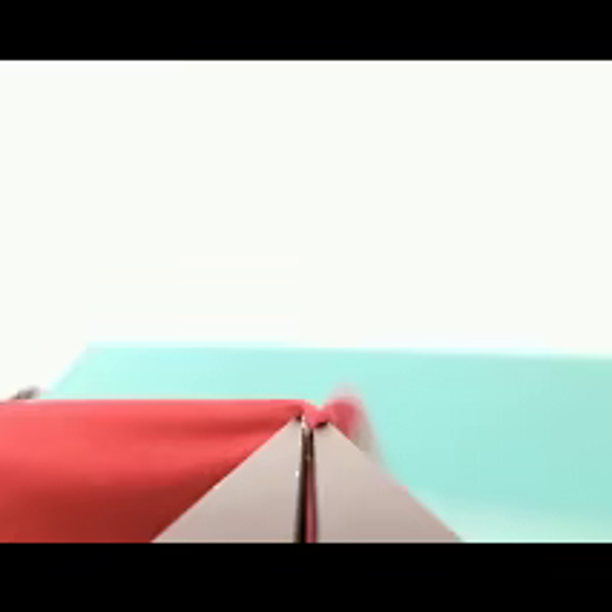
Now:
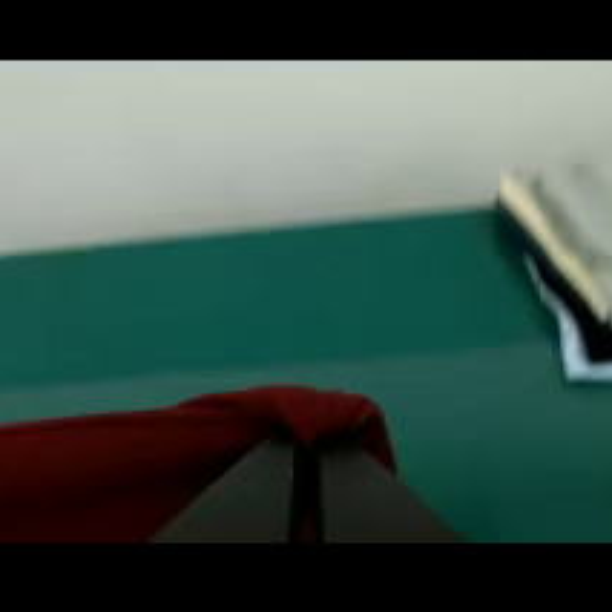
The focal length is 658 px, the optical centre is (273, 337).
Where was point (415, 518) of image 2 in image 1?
on the gripper
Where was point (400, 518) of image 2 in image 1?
on the gripper
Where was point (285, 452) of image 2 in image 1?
on the gripper
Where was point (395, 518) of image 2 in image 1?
on the gripper
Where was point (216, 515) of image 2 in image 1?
on the gripper
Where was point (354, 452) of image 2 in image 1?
on the gripper
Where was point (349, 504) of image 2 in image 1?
on the gripper
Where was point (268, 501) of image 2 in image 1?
on the gripper
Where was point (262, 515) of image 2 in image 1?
on the gripper
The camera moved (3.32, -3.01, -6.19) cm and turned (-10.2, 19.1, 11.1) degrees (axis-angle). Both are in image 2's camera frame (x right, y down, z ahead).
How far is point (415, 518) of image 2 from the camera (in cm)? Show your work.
Match in image 1: it moves with the camera, so can't triangulate
Estimated depth ≈ 11.0 cm
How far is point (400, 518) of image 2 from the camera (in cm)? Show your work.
Match in image 1: it moves with the camera, so can't triangulate
Estimated depth ≈ 11.0 cm
